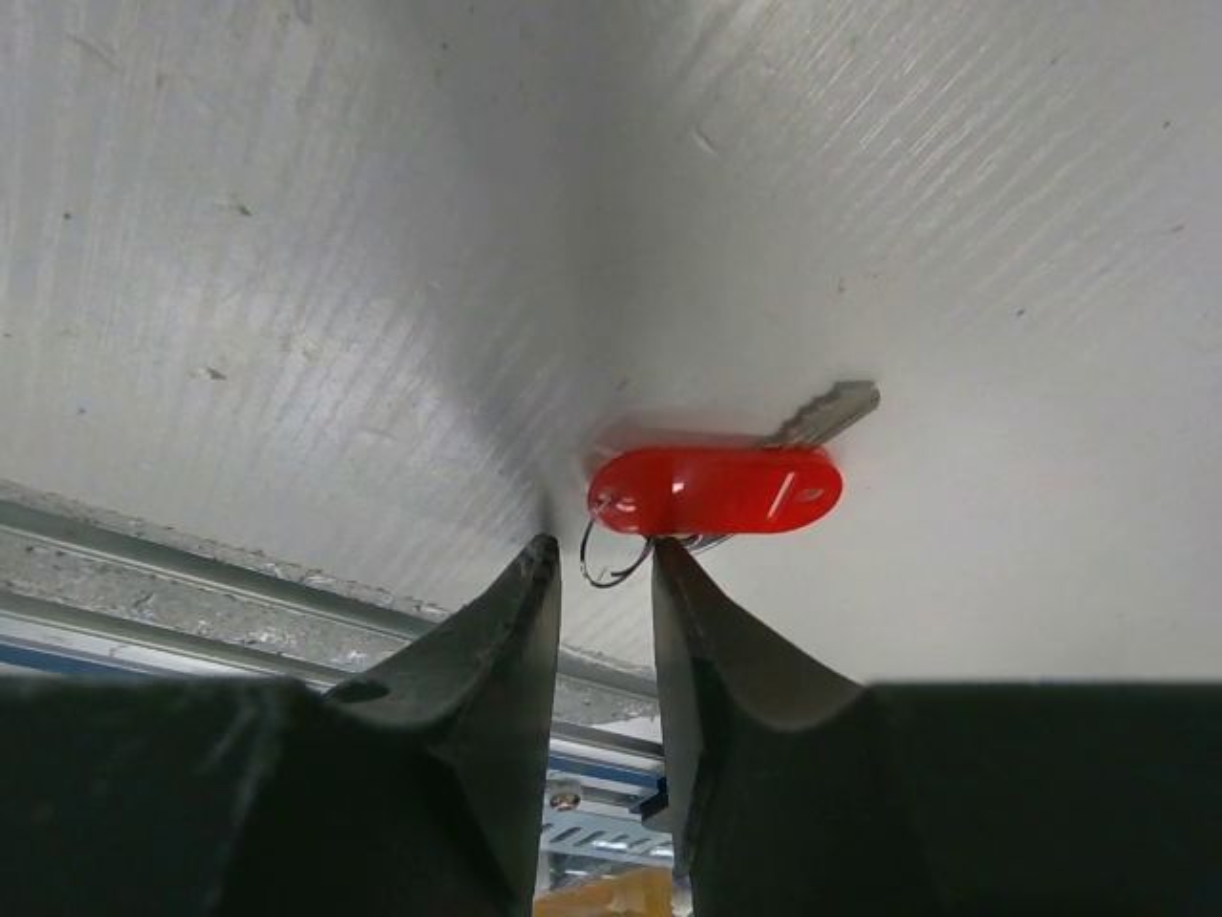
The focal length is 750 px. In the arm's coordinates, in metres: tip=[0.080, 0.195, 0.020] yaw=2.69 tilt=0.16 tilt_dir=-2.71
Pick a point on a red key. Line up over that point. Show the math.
Red key: pixel (716, 491)
Spot straight below the gripper: (605, 538)
Gap right in the image ≈ 0.020 m
Gap up in the image ≈ 0.018 m
Image right, in the arm's axes = (cos(yaw), sin(yaw)) = (cos(2.69), sin(2.69)) = (-0.900, 0.436)
Image up, in the arm's axes = (-sin(yaw), cos(yaw)) = (-0.436, -0.900)
Move = gap right × image right + gap up × image up = 0.020 × (-0.900, 0.436) + 0.018 × (-0.436, -0.900) = (-0.026, -0.007) m
New position = tip + move = (0.080, 0.195) + (-0.026, -0.007) = (0.054, 0.188) m
Length of the move = √((-0.026)² + (-0.007)²) = 0.027 m
Lined up before moving (within 0.02 m)? 0.027 ≥ 0.02, so no
